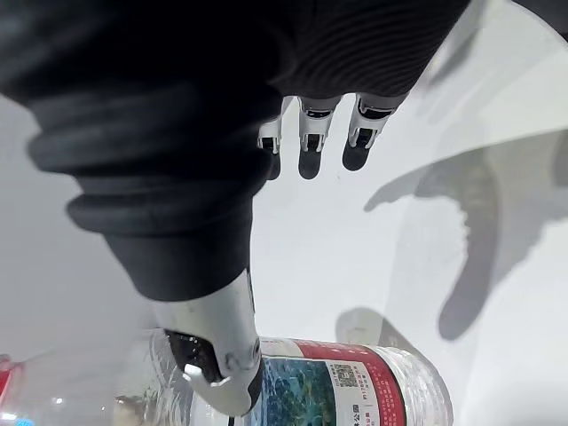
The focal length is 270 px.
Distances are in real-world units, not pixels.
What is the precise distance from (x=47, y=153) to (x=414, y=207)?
0.171m

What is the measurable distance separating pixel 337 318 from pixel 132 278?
179mm

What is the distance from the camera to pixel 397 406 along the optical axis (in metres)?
0.110

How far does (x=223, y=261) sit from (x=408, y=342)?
0.451 ft

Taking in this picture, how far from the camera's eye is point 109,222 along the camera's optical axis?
4.8cm

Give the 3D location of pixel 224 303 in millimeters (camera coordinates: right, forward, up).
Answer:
(-11, 60, -18)

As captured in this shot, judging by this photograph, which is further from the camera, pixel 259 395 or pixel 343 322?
pixel 343 322

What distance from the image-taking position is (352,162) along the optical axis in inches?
6.27

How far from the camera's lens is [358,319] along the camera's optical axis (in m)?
0.186

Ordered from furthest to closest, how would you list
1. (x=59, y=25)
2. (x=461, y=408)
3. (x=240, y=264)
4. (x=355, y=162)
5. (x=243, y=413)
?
(x=355, y=162), (x=461, y=408), (x=243, y=413), (x=240, y=264), (x=59, y=25)

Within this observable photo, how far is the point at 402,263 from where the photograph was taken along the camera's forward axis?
0.163m

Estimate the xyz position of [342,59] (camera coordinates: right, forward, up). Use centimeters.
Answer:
(1.5, 6.1, 3.7)

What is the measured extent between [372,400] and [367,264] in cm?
9.7

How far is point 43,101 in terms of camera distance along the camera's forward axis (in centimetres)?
4.0

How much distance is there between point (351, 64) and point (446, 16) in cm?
2.0

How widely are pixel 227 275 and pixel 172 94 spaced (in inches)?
1.42

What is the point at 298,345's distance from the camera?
0.117m

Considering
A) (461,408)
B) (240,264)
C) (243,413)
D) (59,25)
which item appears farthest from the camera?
(461,408)

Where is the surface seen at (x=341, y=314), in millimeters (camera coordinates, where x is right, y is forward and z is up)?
(50, 203, -70)

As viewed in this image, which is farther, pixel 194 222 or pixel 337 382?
pixel 337 382

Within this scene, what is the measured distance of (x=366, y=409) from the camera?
10.2 centimetres

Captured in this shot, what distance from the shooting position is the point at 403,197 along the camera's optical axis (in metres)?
0.172

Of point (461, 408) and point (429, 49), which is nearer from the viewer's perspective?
point (429, 49)
